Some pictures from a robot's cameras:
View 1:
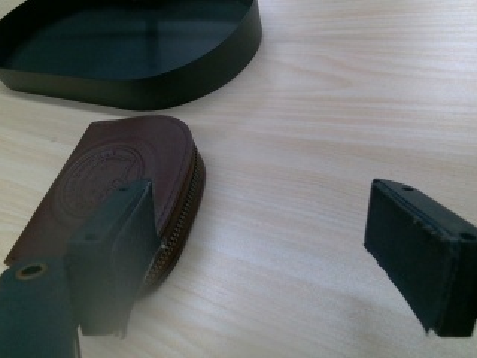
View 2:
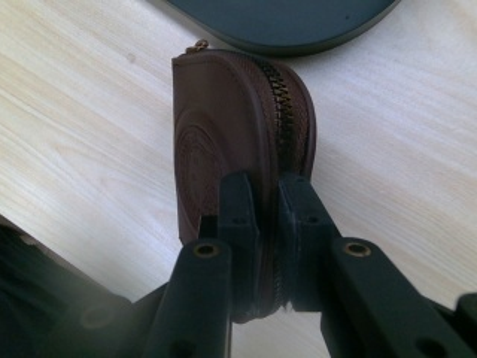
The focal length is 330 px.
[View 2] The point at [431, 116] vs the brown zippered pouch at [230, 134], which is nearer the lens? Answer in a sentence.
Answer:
The brown zippered pouch at [230, 134] is in front.
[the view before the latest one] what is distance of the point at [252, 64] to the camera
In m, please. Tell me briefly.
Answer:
Looks like 0.246 m.
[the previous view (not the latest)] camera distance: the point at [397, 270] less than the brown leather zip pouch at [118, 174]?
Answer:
yes
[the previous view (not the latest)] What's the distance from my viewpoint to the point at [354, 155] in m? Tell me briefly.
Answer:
Approximately 0.180 m.
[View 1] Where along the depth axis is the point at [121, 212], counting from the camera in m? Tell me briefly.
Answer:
About 0.079 m from the camera.
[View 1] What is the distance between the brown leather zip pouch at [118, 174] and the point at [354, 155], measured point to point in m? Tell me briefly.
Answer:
Just about 0.129 m.
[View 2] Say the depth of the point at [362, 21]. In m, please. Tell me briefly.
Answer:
Roughly 0.149 m from the viewpoint.
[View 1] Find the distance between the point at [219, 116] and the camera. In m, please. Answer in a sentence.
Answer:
I'd say 0.221 m.
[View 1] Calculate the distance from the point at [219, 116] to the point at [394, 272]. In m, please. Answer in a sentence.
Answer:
The distance is about 0.159 m.
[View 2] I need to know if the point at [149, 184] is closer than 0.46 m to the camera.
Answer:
yes
